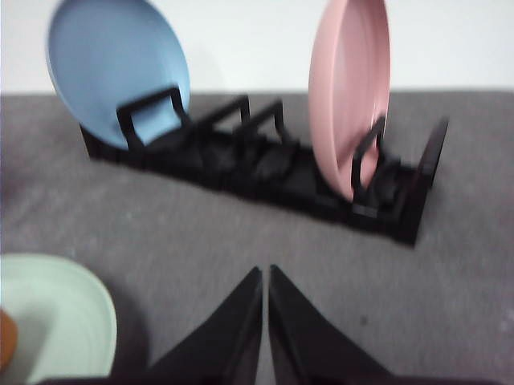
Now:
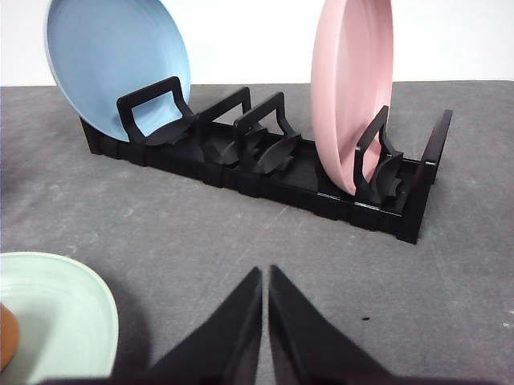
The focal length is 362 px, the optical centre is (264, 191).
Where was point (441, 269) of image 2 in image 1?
[439, 272]
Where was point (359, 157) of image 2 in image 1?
[357, 163]
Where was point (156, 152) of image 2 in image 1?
[155, 159]
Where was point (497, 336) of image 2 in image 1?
[495, 338]
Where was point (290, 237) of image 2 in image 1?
[288, 241]
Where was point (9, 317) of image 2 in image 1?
[8, 318]
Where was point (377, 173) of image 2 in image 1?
[375, 179]
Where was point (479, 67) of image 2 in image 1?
[474, 77]
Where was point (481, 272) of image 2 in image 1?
[478, 275]
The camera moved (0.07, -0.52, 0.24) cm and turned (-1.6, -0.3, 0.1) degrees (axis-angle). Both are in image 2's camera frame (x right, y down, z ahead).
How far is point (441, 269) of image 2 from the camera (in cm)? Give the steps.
Match in image 1: (439, 272)
Lens distortion: small
With the camera's turn undone = (439, 272) rotated by (1.6, 0.3, -0.1) degrees = (440, 261)
Shift in y = 261 - 269 = -8 px, too small to triangulate
Depth by eye ≈ 28.5 cm
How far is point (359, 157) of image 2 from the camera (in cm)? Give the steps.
Match in image 1: (357, 163)
Lens distortion: small
With the camera's turn undone = (357, 163) rotated by (1.6, 0.3, -0.1) degrees = (359, 153)
Shift in y = 153 - 157 = -4 px, too small to triangulate
Depth by eye ≈ 31.0 cm
